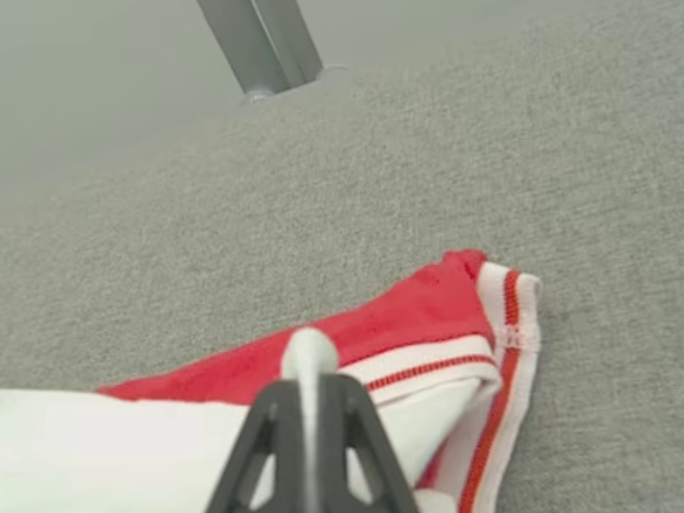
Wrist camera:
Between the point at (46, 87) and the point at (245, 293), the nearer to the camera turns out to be the point at (245, 293).
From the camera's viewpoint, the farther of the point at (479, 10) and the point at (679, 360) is the point at (479, 10).
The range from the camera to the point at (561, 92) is 28.0 cm.
